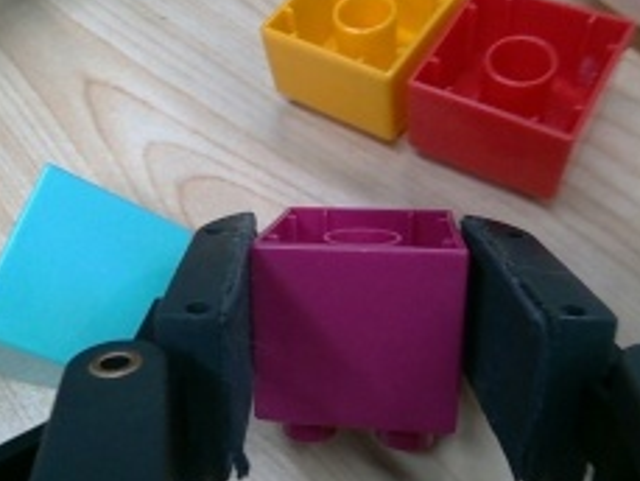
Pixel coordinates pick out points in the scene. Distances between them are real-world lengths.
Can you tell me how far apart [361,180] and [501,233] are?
4.8cm

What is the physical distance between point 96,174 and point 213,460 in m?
0.091

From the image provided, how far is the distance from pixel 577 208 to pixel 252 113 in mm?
75

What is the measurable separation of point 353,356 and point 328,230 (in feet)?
0.084

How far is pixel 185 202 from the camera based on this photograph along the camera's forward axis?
0.134 meters

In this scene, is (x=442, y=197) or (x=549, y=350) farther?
(x=442, y=197)

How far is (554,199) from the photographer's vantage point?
0.401ft

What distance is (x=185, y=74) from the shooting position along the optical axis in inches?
6.08

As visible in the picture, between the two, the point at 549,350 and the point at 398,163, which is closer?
the point at 549,350

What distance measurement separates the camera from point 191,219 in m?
0.132

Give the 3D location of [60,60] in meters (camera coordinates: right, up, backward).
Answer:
(-0.071, 0.049, -0.164)

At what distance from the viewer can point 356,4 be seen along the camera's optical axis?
0.421ft

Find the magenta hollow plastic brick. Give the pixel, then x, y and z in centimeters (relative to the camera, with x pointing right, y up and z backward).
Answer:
[356, 322], at (0.5, -1.1, -8.3)

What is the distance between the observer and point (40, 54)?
16.7 centimetres

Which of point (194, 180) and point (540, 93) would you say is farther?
point (194, 180)

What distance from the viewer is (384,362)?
8.4 centimetres

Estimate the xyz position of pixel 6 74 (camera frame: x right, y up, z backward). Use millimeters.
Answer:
(-86, 46, -165)

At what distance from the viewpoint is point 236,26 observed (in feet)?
0.528
